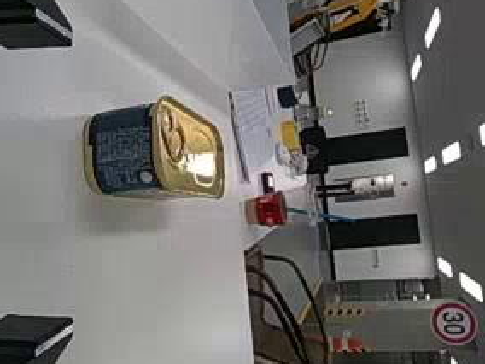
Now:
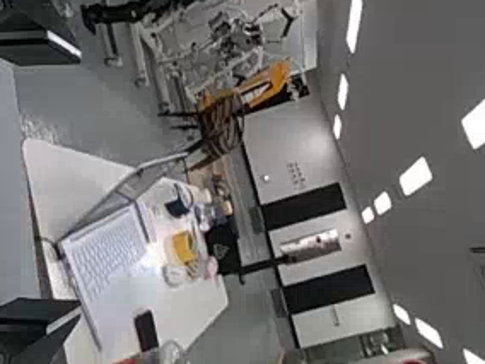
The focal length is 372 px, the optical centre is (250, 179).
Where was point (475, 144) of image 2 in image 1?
out of view
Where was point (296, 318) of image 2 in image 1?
[337, 253]
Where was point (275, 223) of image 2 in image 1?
[332, 159]
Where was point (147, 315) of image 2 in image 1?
[270, 175]
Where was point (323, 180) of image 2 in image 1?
[389, 123]
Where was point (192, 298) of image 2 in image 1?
[289, 183]
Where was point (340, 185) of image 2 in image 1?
[406, 130]
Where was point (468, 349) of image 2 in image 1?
out of view
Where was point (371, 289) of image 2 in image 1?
[417, 239]
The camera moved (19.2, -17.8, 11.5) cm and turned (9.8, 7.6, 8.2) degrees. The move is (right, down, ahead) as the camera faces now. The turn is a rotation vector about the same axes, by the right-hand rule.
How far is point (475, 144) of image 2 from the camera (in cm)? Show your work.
Match in image 1: out of view, so can't triangulate
Depth by eye ≈ 303.3 cm
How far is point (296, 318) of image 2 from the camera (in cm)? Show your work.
Match in image 1: (337, 253)
Lens distortion: small
Without the rotation = (337, 253) rotated by (-9.8, -7.6, -8.2) degrees = (304, 309)
Parallax in y = 309 - 318 = -9 px, too small to triangulate
Depth by eye ≈ 822.9 cm
